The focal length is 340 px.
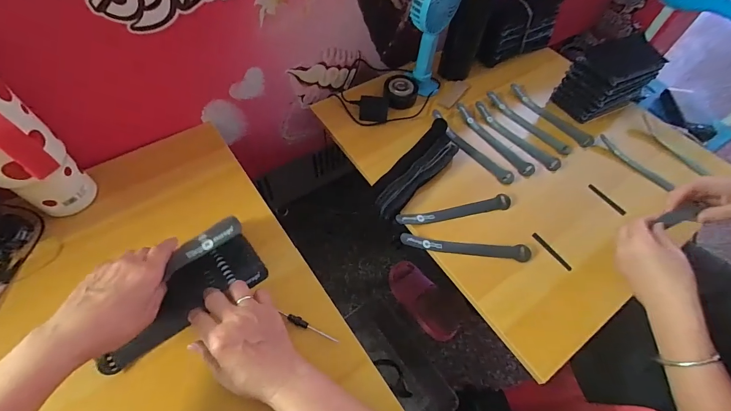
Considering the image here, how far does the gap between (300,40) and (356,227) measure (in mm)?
596

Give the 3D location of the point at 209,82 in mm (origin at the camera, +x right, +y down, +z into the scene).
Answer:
(-251, -198, 541)

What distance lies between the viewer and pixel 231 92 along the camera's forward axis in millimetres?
577

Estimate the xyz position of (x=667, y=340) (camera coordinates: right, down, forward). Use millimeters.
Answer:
(350, 157, 390)

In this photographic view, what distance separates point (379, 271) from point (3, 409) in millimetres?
860

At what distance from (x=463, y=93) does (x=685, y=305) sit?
0.51 meters

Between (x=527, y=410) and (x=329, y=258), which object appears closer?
(x=527, y=410)

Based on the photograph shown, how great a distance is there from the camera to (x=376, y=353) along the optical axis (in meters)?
0.96

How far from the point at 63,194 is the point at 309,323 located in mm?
376

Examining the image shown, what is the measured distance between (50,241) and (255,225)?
270 mm

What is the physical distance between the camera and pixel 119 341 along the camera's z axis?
32.1 centimetres

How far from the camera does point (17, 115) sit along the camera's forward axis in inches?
14.57

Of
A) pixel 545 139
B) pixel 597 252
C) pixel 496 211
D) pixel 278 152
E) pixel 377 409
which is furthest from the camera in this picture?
pixel 278 152

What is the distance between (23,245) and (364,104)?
0.55 m

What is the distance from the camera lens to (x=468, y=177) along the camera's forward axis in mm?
592

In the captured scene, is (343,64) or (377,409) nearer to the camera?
(377,409)

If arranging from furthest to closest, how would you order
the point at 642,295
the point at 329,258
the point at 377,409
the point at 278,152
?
the point at 329,258 → the point at 278,152 → the point at 642,295 → the point at 377,409

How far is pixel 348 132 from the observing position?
0.65 metres

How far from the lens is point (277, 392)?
336mm

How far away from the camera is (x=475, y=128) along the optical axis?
665 millimetres

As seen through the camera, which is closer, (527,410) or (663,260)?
(663,260)

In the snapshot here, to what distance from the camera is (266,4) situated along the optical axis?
499mm

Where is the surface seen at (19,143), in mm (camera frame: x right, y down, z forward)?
(-352, -63, 342)
